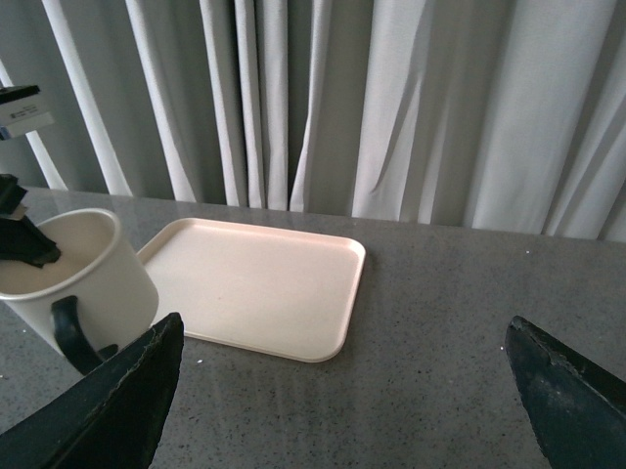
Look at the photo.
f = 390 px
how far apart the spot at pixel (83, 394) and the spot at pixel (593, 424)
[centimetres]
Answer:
9.4 cm
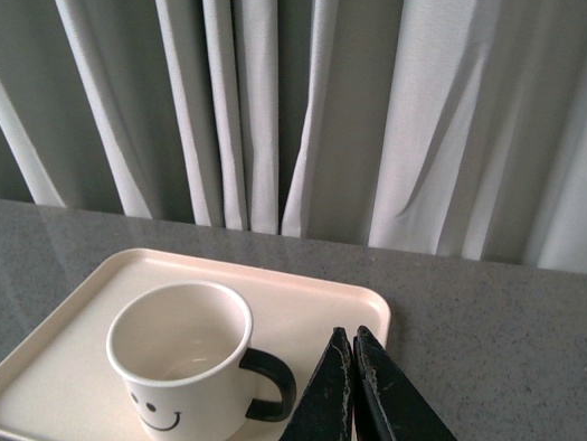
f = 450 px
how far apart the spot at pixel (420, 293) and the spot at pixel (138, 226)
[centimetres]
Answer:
35.6 cm
